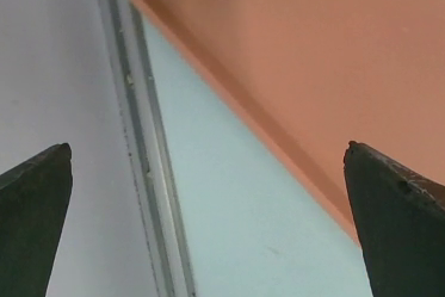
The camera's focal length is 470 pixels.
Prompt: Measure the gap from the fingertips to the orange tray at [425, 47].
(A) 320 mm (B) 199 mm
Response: B

